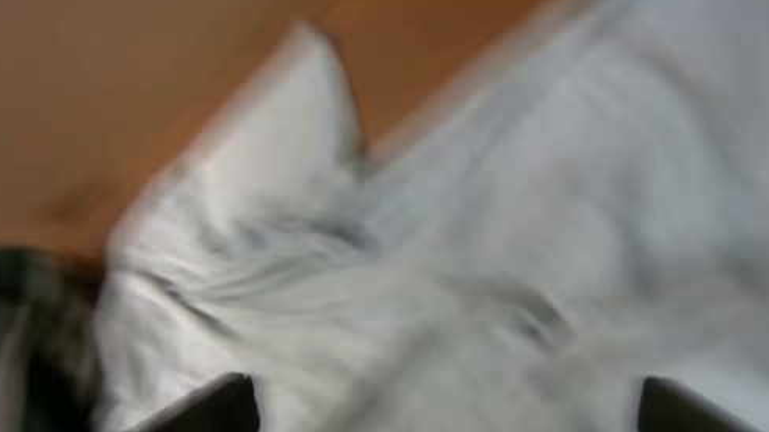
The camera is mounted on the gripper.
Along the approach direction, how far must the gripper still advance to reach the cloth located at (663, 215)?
About 11.5 centimeters, forward only.
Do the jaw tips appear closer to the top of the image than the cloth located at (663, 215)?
No.
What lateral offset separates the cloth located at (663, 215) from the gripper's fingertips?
8.7 centimeters to the right or so.
